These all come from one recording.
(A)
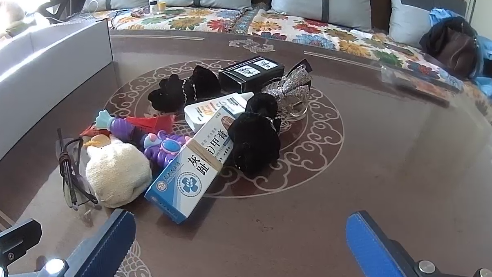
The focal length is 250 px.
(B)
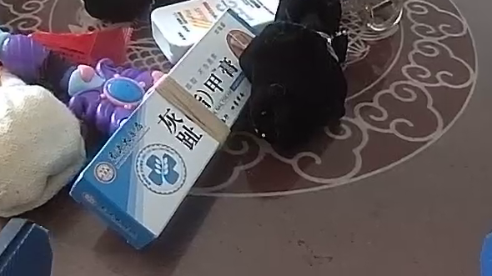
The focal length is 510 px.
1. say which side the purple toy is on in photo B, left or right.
left
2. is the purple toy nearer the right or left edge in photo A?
left
